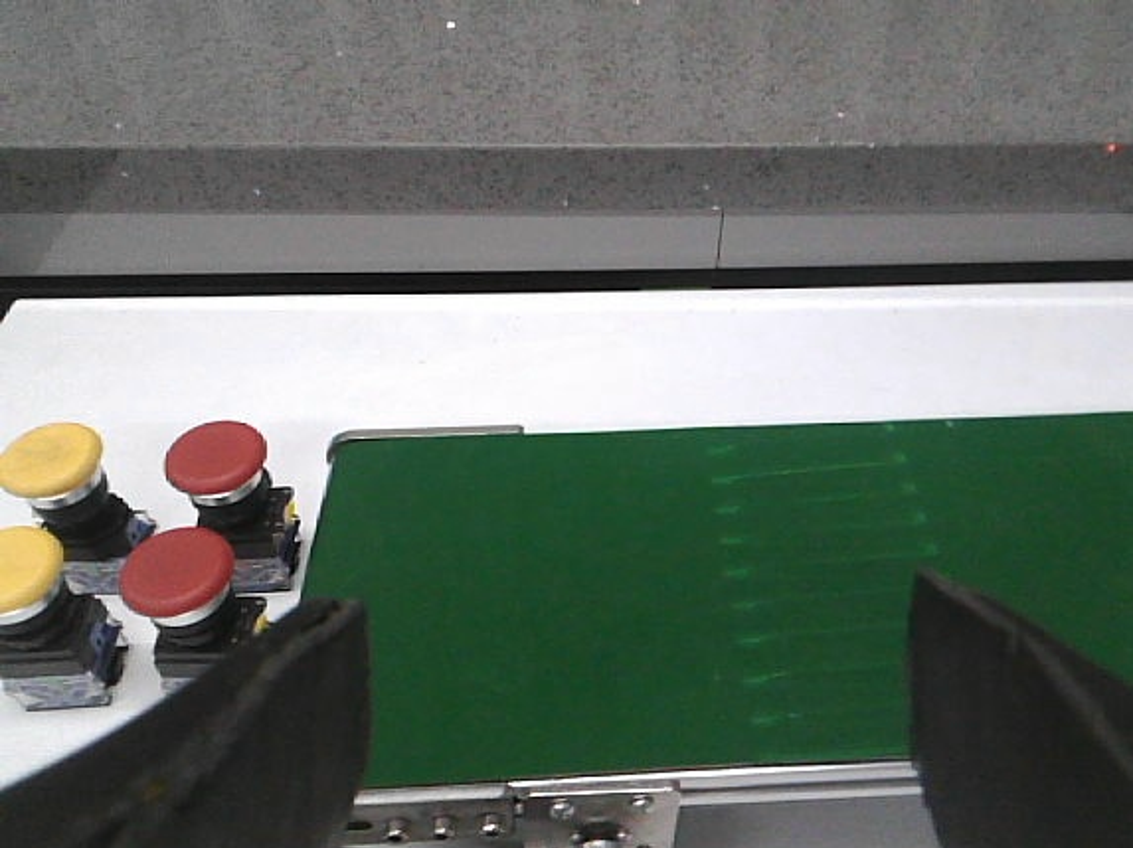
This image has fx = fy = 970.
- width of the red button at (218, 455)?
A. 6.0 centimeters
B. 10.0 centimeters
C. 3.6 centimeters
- C
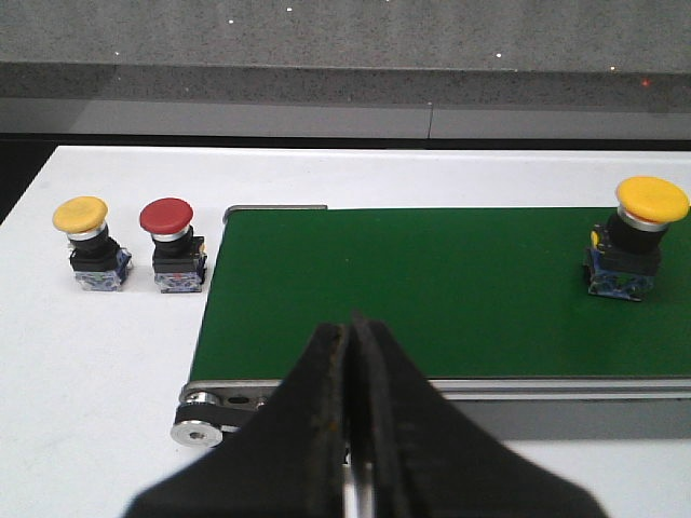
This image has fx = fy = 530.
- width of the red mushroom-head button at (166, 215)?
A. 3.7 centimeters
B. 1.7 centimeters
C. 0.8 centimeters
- A
